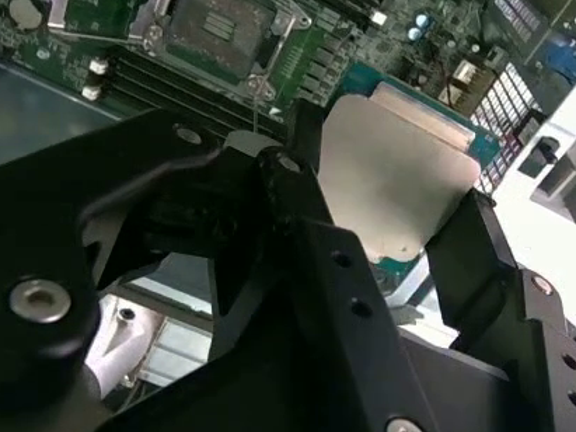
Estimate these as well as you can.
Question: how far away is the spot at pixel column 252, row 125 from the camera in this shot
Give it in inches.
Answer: 15.7 in

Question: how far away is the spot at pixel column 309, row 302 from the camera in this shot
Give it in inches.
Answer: 3.1 in

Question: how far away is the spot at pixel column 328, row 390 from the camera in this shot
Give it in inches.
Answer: 2.6 in

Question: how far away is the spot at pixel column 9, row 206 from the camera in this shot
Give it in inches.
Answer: 2.9 in

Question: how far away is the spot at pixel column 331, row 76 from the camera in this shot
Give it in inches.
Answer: 14.6 in

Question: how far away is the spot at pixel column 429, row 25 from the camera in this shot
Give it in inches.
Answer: 13.5 in

